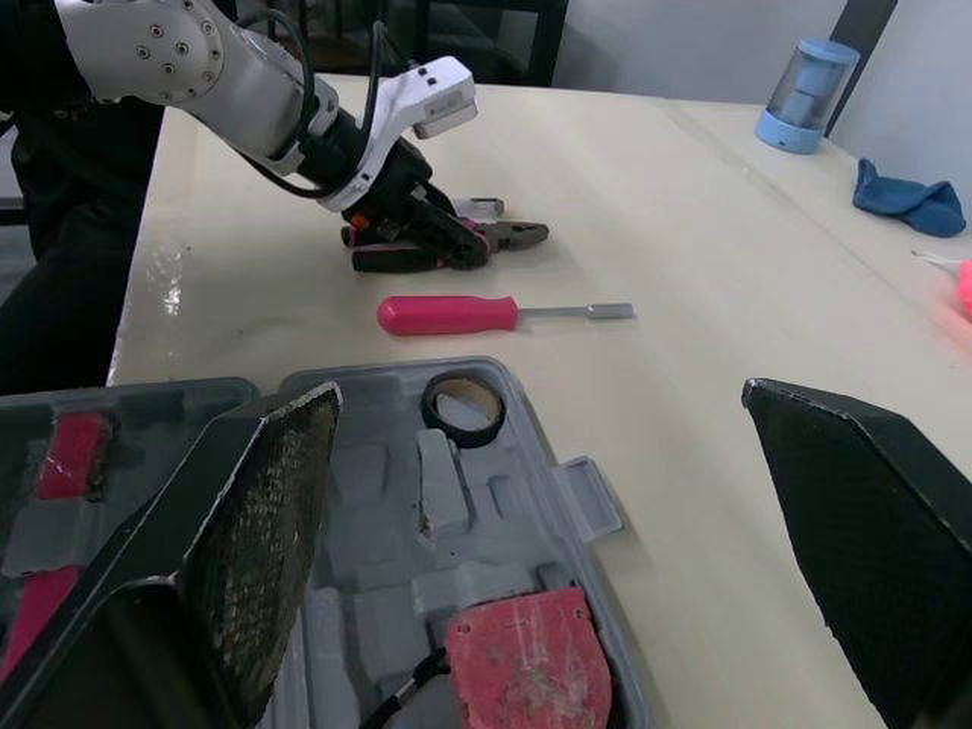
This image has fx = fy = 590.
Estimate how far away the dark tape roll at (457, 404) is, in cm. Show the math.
Physical size ≈ 4.5 cm
Endpoints: (427, 385), (499, 430)
Size in pixels = √((499 − 427)² + (430 − 385)²) = 85 px
Distance from the camera = focal length × physical size ÷ size in pixels = 590 × 4.5 ÷ 85 = 31.2 cm
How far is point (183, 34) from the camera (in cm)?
28.1
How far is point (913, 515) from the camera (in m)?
0.062
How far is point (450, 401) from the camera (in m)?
0.319
